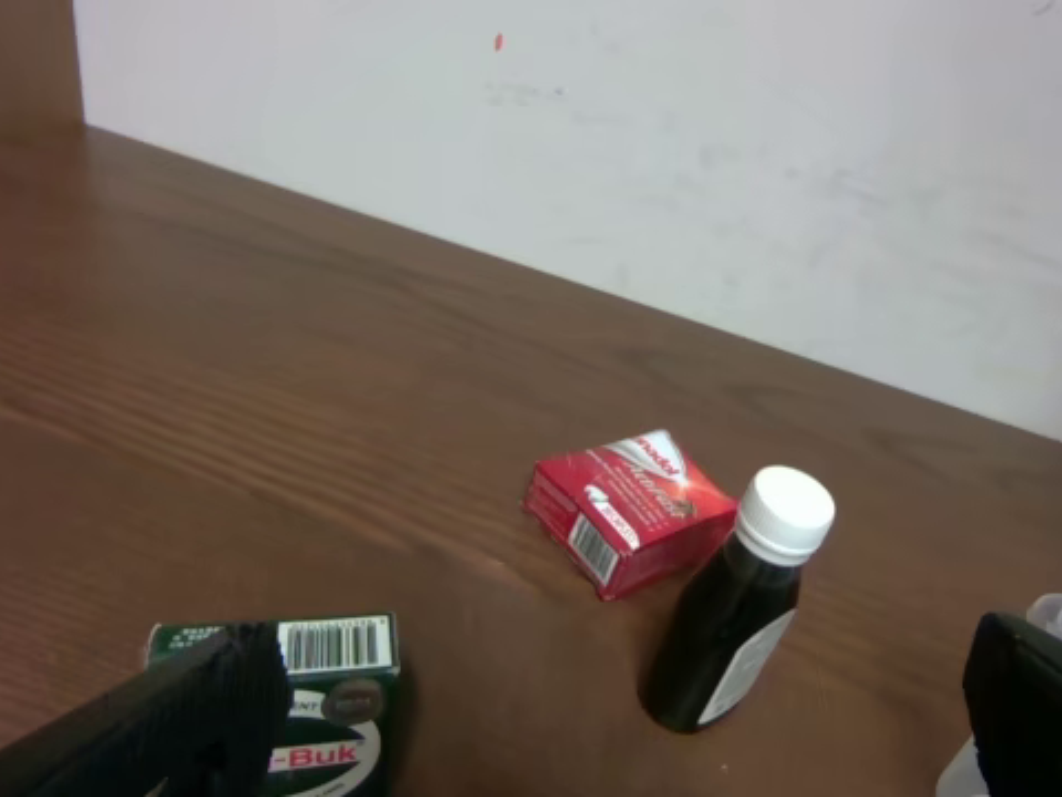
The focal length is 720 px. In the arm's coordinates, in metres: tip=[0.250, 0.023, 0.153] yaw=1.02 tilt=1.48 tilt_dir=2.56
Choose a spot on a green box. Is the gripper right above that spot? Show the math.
Green box: at (317, 678)
Going straight down, the gripper lands: below the image
Gap right in the image ≈ -0.051 m
Gap up in the image ≈ 0.065 m
Image right, in the arm's axes = (cos(yaw), sin(yaw)) = (cos(1.02), sin(1.02)) = (0.523, 0.852)
Image up, in the arm's axes = (-sin(yaw), cos(yaw)) = (-0.852, 0.523)
Move = gap right × image right + gap up × image up = -0.051 × (0.523, 0.852) + 0.065 × (-0.852, 0.523) = (-0.082, -0.009) m
Goal = tip + move = (0.250, 0.023) + (-0.082, -0.009) = (0.168, 0.014) m
Distance to move = √((-0.082)² + (-0.009)²) = 0.082 m
Lined up (within 0.02 m)? 0.082 ≥ 0.02, so no
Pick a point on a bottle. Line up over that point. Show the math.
Bottle: at (740, 598)
Going straight down, the gripper lands: below the image
Gap right in the image ≈ 0.077 m
Gap up in the image ≈ 0.117 m
Image right, in the arm's axes = (cos(yaw), sin(yaw)) = (cos(1.02), sin(1.02)) = (0.523, 0.852)
Image up, in the arm's axes = (-sin(yaw), cos(yaw)) = (-0.852, 0.523)
Move = gap right × image right + gap up × image up = 0.077 × (0.523, 0.852) + 0.117 × (-0.852, 0.523) = (-0.059, 0.127) m
Goal = tip + move = (0.250, 0.023) + (-0.059, 0.127) = (0.191, 0.150) m
Distance to move = √((-0.059)² + 0.127²) = 0.140 m
Lined up before moving (within 0.02 m)? 0.140 ≥ 0.02, so no
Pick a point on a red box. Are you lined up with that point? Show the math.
Red box: at (631, 514)
Going straight down, the gripper lands: below the image
Gap right in the image ≈ 0.049 m
Gap up in the image ≈ 0.191 m
Image right, in the arm's axes = (cos(yaw), sin(yaw)) = (cos(1.02), sin(1.02)) = (0.523, 0.852)
Image up, in the arm's axes = (-sin(yaw), cos(yaw)) = (-0.852, 0.523)
Move = gap right × image right + gap up × image up = 0.049 × (0.523, 0.852) + 0.191 × (-0.852, 0.523) = (-0.137, 0.142) m
Goal = tip + move = (0.250, 0.023) + (-0.137, 0.142) = (0.113, 0.165) m
Distance to move = √((-0.137)² + 0.142²) = 0.197 m
Lined up (within 0.02 m)? 0.197 ≥ 0.02, so no
